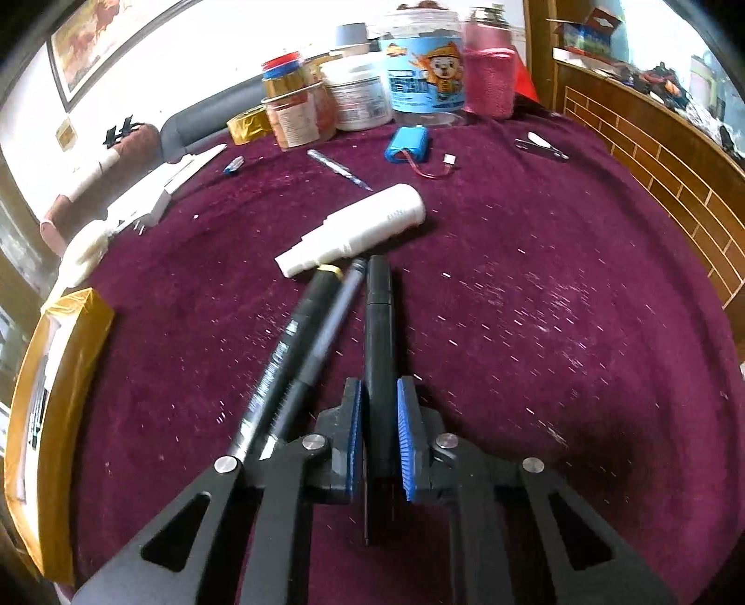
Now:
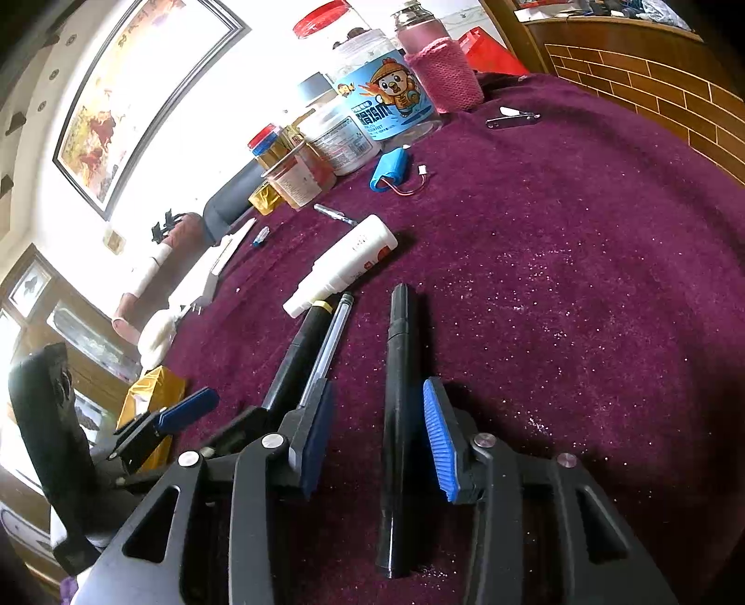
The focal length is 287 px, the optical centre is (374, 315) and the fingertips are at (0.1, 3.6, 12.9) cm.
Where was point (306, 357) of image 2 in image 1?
[308, 325]
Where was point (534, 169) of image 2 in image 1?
[561, 206]
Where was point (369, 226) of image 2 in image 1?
[403, 197]
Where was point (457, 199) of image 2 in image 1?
[484, 203]
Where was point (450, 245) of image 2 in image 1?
[478, 246]
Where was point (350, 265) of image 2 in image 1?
[374, 232]
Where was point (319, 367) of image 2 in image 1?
[323, 339]
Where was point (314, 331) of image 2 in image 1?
[318, 295]
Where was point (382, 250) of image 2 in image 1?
[410, 226]
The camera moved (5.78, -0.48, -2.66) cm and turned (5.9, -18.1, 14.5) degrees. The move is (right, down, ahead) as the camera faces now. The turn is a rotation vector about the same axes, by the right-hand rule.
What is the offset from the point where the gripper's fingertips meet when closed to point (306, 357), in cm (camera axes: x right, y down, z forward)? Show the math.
In image 1: (308, 325)
Lens distortion: small
Without the rotation = (308, 325) rotated by (-5.9, 18.1, -14.5) degrees = (407, 359)
Shift in x = 407 − 306 = 101 px
Pixels from centre = 407 − 374 = 33 px
Depth = (focal length × move right − pixels from centre × move ahead) / shift = (287 × 5.78 − 33 × (-2.66)) / 101 = (1658.86 − (-87.78)) / 101 = 1746.64 / 101 = 17.3 cm
Right of the camera = (x − centre x) × depth / focal length = (306 − 374) × 17.3 / 287 = -4.1 cm
Down from the camera = (y − centre y) × depth / focal length = (357 − 315) × 17.3 / 287 = 2.5 cm
Offset = (right, down, depth) − fingertips = (-4.1, 2.5, 17.3) − (0.1, 3.6, 12.9) = (-4.2, -1.1, 4.4) cm
Is that point where the fingertips would close? no
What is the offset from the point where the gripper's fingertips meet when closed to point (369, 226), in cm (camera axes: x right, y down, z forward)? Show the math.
In image 1: (403, 197)
Lens distortion: small
Without the rotation = (403, 197) rotated by (-5.9, 18.1, -14.5) degrees = (468, 208)
Shift in x = 468 − 369 = 99 px
Pixels from centre = 468 − 374 = 94 px
Depth = (focal length × move right − pixels from centre × move ahead) / shift = (287 × 5.78 − 94 × (-2.66)) / 99 = (1658.86 − (-250.04)) / 99 = 1908.9 / 99 = 19.3 cm
Right of the camera ≈ -0.3 cm
Down from the camera ≈ -6.2 cm
Offset = (right, down, depth) − fingertips = (-0.3, -6.2, 19.3) − (0.1, 3.6, 12.9) = (-0.4, -9.8, 6.4) cm
Is that point where the fingertips would close? no
